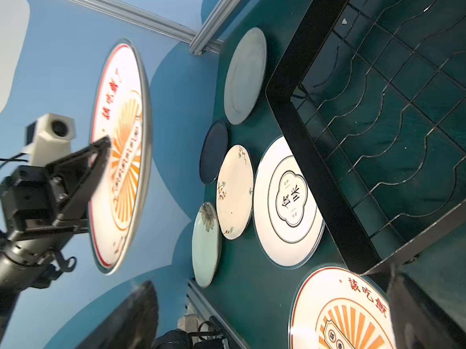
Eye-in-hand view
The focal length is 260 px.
**Question:** Is the dish rack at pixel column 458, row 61 within a radius of 40 cm around the gripper fingertips?
**Answer:** Yes.

